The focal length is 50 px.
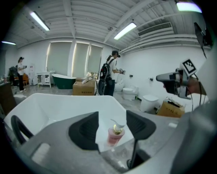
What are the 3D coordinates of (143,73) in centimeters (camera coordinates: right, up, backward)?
(149.3, 53.0, -207.4)

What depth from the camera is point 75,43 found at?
196.4 cm

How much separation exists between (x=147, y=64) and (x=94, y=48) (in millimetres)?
2911

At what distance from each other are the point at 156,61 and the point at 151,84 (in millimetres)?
949

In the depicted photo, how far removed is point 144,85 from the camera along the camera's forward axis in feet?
6.783

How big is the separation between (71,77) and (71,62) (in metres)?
0.828

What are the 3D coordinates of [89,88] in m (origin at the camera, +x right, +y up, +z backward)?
(-0.733, -0.100, -1.646)

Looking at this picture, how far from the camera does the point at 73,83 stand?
2.034 meters

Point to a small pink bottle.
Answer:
[115, 135]

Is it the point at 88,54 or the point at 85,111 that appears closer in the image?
the point at 85,111

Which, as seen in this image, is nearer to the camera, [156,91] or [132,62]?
[156,91]

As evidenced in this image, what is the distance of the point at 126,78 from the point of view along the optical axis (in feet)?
10.242

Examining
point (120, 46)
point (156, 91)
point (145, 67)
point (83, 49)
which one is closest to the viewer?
point (156, 91)

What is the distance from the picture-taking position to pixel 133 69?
2594 millimetres

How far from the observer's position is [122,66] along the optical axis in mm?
3454

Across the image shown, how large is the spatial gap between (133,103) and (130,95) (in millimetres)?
343

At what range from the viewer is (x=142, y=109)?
4.655 feet

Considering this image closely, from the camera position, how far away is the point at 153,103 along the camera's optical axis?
124.8cm
